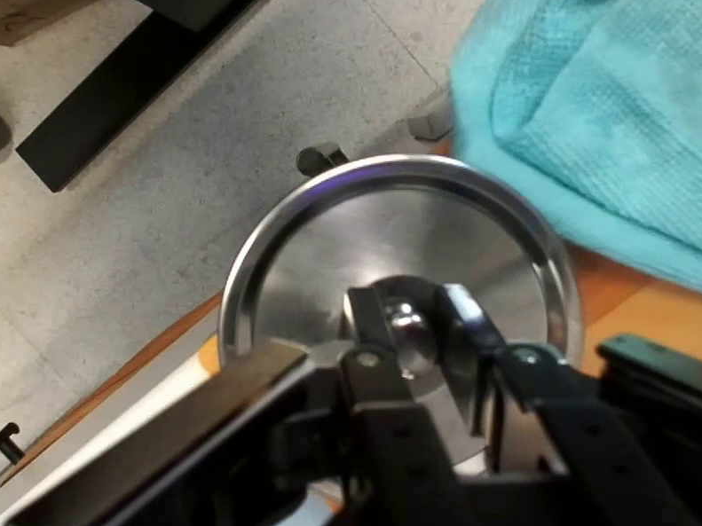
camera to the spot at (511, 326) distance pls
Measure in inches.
around 7.3 in
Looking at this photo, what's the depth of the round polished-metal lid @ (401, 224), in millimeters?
around 181 mm
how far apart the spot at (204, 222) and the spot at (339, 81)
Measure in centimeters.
around 23.6 cm
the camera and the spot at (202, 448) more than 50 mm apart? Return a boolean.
true
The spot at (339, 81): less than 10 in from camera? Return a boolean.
false
